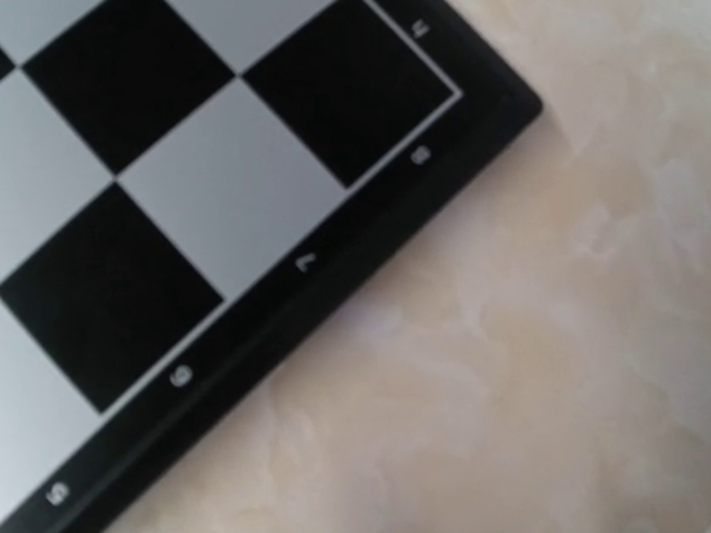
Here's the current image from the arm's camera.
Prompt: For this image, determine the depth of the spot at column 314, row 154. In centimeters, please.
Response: ~13.7 centimetres

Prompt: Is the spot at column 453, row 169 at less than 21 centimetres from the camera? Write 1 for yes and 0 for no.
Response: 1

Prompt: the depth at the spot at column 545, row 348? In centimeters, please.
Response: ~15.5 centimetres

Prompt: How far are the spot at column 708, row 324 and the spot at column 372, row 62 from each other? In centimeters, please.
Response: ~10.3 centimetres

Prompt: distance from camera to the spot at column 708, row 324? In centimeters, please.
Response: ~16.2 centimetres

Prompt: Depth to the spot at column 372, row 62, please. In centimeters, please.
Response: ~14.2 centimetres

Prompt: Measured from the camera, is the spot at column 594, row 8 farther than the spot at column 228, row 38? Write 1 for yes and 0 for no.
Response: 1

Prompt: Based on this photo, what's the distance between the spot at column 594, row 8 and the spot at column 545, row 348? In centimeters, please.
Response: ~8.9 centimetres

